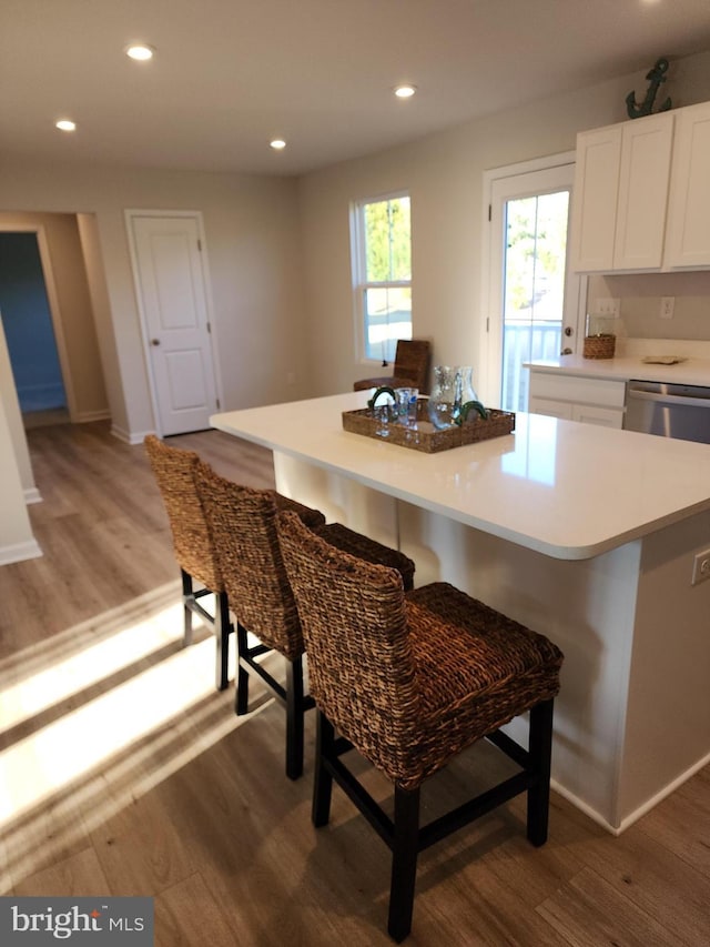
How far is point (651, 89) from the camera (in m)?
3.32
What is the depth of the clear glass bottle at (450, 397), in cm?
204.1
